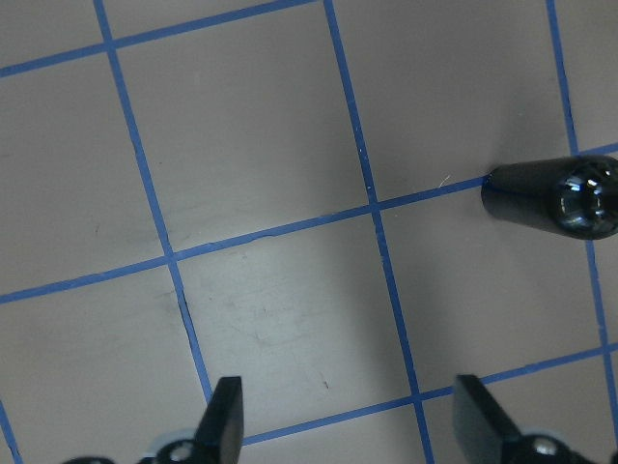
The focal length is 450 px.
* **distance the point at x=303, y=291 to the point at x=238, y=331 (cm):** 9
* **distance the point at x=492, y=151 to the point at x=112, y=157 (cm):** 43
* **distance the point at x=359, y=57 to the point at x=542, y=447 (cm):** 46
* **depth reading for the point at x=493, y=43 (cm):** 50
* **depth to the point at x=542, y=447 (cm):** 10
